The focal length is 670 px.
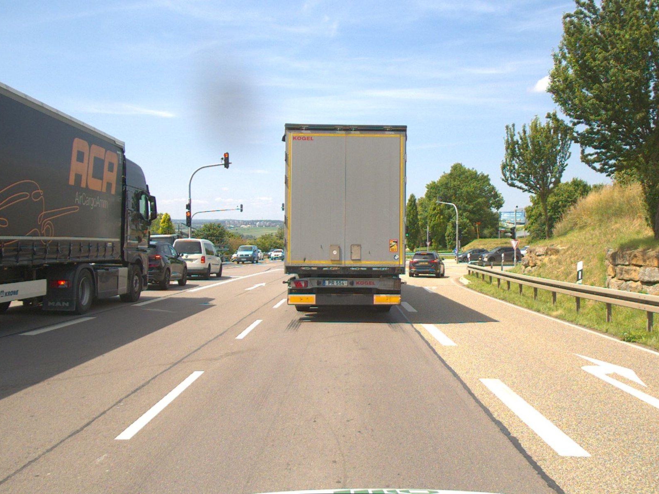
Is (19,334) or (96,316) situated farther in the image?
(96,316)

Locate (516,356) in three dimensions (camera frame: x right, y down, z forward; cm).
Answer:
(275, 153, 969)

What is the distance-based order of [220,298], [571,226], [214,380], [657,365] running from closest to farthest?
1. [214,380]
2. [657,365]
3. [220,298]
4. [571,226]

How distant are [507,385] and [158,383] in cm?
398

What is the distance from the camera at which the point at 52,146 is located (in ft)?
42.0

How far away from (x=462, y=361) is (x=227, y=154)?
31.4 m

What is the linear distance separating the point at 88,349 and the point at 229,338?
233cm

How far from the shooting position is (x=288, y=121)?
535 inches

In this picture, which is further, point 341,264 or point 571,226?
point 571,226

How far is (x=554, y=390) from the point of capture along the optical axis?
728cm

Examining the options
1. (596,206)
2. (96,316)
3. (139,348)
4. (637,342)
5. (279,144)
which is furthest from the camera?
(596,206)

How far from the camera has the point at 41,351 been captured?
31.7ft

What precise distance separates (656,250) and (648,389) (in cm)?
1140

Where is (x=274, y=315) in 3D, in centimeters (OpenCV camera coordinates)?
(-126, 151, 1546)

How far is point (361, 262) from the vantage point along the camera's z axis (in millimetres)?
13682

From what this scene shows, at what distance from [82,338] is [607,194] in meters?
22.9

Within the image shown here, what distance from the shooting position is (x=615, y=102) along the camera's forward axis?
1825 centimetres

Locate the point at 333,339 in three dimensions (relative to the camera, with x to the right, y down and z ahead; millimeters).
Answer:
(76, 1509, 11362)

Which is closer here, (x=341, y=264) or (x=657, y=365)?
(x=657, y=365)

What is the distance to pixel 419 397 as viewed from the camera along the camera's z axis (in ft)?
23.2

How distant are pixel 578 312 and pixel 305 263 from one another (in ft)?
23.6

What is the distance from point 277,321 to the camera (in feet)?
46.0

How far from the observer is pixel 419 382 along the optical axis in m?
7.67
